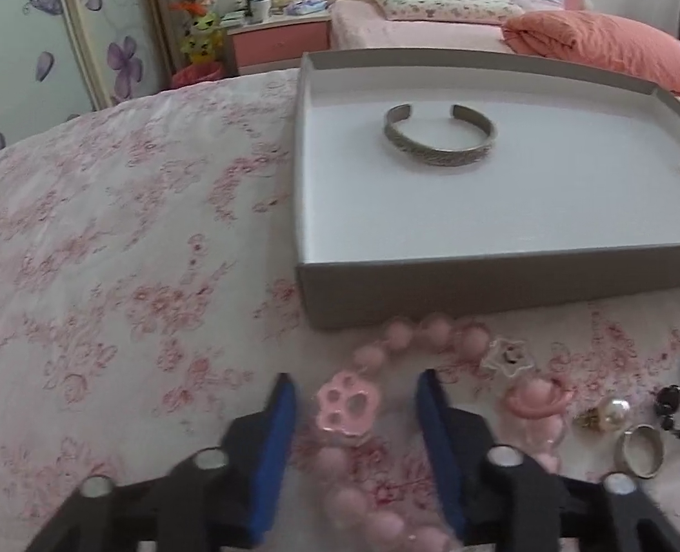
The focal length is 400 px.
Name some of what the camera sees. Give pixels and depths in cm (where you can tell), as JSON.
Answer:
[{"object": "grey tray", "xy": [547, 280], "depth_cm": 12.7}, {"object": "pink paw charm", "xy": [342, 404], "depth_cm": 11.6}, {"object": "silver cuff", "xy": [440, 142]}, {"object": "pink bead bracelet", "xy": [360, 480]}, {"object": "pearl stud", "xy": [608, 413], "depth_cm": 10.5}, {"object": "silver ring", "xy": [642, 449]}]

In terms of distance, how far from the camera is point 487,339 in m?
0.129

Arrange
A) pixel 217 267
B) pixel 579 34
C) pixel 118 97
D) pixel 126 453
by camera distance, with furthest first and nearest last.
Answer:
pixel 118 97 > pixel 579 34 > pixel 217 267 > pixel 126 453

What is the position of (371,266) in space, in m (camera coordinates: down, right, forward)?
(-0.003, 0.009, 0.116)

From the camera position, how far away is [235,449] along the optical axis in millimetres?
82

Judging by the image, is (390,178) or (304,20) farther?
(304,20)

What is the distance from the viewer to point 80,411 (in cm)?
12.3

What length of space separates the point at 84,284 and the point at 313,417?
132 millimetres

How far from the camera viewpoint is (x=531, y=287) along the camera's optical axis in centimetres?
13.0

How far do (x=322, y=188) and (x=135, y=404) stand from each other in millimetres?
131

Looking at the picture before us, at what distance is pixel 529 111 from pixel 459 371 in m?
0.217

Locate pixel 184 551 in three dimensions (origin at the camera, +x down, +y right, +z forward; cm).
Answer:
(4.5, -2.7, 5.1)

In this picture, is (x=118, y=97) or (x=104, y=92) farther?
(x=118, y=97)

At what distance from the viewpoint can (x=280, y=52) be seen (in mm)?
1612

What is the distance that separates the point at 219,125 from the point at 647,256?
0.863 ft

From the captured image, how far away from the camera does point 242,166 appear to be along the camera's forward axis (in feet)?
0.708

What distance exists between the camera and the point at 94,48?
3.400ft

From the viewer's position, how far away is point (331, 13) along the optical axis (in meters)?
1.552
